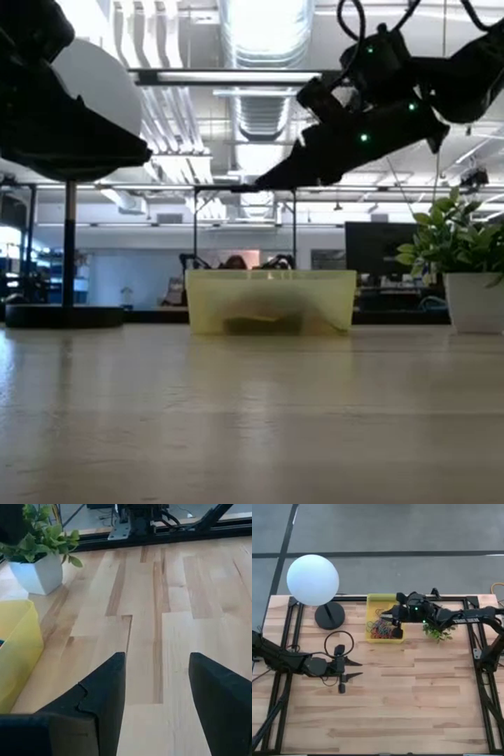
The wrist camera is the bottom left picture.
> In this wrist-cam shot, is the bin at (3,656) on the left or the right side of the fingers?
Left
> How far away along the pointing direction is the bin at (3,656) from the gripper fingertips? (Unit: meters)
0.125 metres
